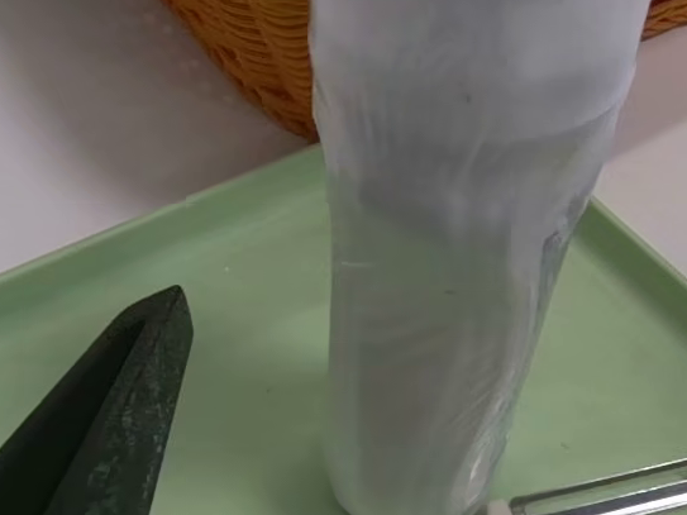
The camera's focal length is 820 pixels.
**Estimate depth: the spot at (32, 361).**
20.9 cm

**Camera-to-spot at (167, 228) range?**
23.1 cm

**Report the point-to-point distance between the spot at (251, 166) and the spot at (167, 228).**
4.1 cm

**How far is the spot at (122, 483) from me, looking through this camera?**
9.4 cm

**What is the depth value of the spot at (507, 85)?**
8.7 cm

